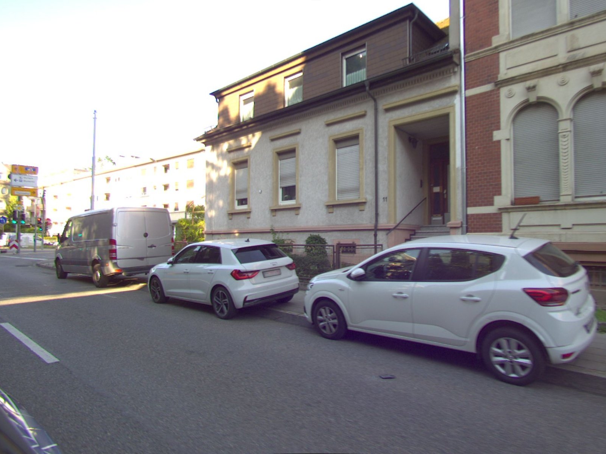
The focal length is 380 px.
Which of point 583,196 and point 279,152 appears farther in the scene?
point 279,152

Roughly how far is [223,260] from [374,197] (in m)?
5.59

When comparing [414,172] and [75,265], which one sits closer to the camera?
[414,172]

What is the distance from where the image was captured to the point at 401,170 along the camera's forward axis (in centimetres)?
1105

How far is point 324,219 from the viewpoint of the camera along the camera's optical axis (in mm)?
12540

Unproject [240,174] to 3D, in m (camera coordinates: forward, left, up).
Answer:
(16.08, 2.62, 2.14)

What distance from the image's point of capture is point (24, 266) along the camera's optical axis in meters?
19.7

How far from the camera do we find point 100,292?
10.4 m

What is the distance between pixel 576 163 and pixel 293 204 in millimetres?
8347

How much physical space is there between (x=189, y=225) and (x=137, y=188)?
38067mm

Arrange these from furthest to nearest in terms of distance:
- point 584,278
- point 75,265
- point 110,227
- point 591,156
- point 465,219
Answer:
point 75,265, point 110,227, point 465,219, point 591,156, point 584,278

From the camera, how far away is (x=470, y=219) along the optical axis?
9.20m

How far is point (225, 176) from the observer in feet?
54.1

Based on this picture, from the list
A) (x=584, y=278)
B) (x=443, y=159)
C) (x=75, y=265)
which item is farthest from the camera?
(x=75, y=265)

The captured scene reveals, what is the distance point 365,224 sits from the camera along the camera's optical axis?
445 inches

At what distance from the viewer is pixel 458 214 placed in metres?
11.5

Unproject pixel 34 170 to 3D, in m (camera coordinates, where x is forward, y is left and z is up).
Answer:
(32.21, 22.20, 4.57)

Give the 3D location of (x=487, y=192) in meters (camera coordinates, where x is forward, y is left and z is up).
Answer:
(8.94, -4.45, 0.81)

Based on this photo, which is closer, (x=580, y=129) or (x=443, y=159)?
(x=580, y=129)

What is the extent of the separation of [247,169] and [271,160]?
1.73 metres

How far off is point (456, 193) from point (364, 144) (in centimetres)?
322

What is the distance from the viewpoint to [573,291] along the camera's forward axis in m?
3.74

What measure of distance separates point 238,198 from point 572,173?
12.0 metres
